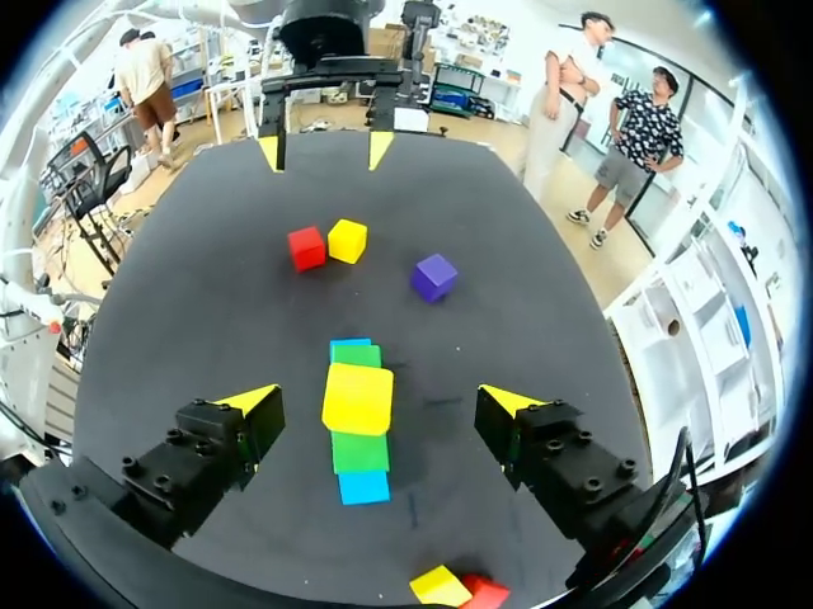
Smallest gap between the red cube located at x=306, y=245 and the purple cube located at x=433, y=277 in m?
0.088 m
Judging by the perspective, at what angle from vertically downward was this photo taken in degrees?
35 degrees
